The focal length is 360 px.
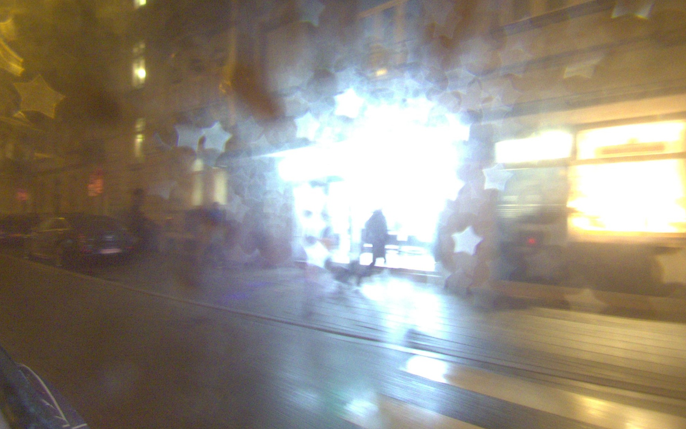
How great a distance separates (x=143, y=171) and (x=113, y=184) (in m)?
2.77

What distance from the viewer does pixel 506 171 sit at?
697 centimetres

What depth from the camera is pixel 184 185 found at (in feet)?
45.7

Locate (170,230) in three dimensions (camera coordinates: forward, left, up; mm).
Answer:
(14496, 6895, -624)

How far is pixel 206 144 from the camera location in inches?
510

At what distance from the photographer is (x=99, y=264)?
34.6ft

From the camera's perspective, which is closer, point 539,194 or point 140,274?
point 539,194

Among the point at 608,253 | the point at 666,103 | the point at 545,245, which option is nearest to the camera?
the point at 666,103

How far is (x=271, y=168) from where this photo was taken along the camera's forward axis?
35.3 ft

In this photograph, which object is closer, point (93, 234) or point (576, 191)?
point (576, 191)

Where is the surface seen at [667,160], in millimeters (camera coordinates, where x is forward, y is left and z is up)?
(5604, -4928, 802)

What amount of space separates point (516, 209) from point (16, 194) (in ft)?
99.3

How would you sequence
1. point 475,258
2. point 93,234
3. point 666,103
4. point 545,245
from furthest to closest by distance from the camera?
point 93,234
point 475,258
point 545,245
point 666,103

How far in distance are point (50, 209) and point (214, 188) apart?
55.9 ft

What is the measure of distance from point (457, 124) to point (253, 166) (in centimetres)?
674

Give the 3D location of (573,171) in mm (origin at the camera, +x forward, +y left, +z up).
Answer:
(6337, -3978, 722)

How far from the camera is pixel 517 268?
683 centimetres

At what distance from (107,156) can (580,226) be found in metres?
19.3

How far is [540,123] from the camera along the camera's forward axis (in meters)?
6.38

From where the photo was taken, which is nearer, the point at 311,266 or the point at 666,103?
the point at 666,103

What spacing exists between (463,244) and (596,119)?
3059 mm

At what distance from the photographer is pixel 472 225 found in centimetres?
730

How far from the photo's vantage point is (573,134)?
6.37 m
